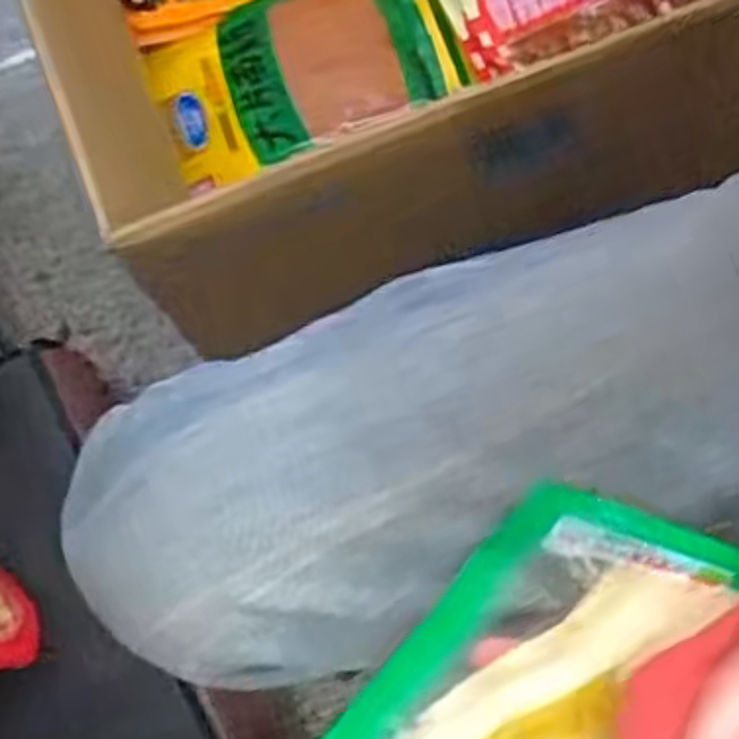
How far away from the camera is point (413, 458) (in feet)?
1.298

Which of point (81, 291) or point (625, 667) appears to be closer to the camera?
point (625, 667)

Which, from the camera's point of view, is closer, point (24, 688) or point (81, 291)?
point (24, 688)

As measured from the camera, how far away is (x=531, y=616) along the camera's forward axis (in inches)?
13.03

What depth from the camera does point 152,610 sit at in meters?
0.395

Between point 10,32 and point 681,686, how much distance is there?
96.3 centimetres

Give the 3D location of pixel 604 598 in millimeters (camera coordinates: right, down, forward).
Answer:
(71, 70, 328)

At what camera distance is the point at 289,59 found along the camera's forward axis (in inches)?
36.42

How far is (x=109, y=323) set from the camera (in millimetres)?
946

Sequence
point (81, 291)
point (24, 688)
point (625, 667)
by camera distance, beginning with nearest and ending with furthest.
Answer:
point (625, 667) → point (24, 688) → point (81, 291)

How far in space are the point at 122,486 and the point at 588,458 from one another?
0.547 feet

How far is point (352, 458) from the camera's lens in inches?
15.61

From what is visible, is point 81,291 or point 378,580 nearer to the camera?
point 378,580

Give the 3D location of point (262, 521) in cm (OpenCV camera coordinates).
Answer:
(-3.6, 5.3, 39.1)

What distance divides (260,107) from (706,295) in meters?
0.584

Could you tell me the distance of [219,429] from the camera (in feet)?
1.323

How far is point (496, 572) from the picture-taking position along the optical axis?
1.156 ft

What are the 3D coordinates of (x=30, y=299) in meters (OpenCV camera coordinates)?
(-0.264, -0.052, 0.950)

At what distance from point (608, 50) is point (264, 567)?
34.6 cm

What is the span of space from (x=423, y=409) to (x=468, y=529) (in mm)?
47

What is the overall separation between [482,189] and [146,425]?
31.1 cm

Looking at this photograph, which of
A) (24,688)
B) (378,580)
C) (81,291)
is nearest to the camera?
(378,580)

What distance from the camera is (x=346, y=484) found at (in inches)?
15.53
